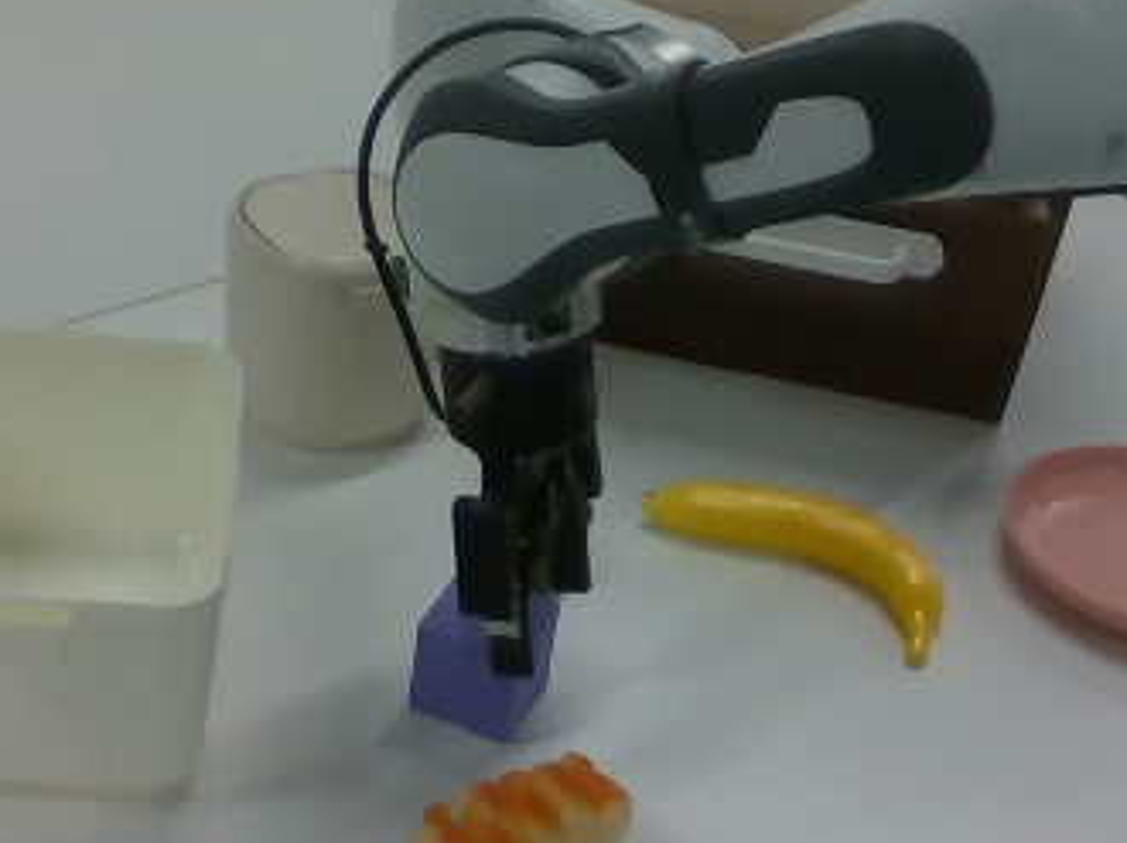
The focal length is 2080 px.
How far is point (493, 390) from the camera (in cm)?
97.7
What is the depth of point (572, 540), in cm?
108.8
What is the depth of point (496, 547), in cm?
97.1
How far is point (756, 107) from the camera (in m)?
0.731
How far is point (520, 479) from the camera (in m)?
0.992
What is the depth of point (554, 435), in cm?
98.5
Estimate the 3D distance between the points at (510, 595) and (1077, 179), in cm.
36.1
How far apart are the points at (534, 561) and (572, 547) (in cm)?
9.4
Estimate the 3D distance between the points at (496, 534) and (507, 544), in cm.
0.8
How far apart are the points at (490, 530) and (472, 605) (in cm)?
4.1
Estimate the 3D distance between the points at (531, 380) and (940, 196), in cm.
28.3
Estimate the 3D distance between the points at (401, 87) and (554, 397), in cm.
16.3
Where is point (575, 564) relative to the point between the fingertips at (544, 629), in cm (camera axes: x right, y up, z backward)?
1.9, 3.1, -2.9
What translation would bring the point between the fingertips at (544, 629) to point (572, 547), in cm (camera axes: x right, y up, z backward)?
1.6, 4.0, -2.5
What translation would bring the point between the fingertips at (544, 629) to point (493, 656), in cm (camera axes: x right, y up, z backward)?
-2.9, -0.8, 5.0
